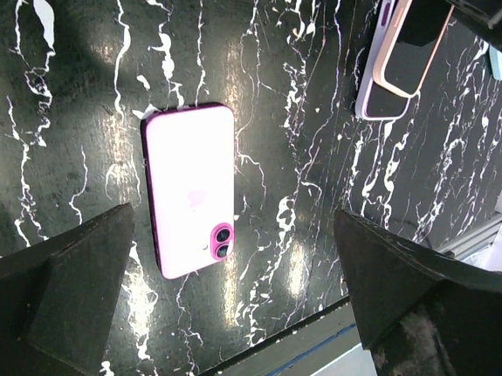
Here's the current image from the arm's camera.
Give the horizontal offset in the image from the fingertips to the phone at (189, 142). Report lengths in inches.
left 1.4
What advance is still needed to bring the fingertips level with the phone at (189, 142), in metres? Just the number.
0.098
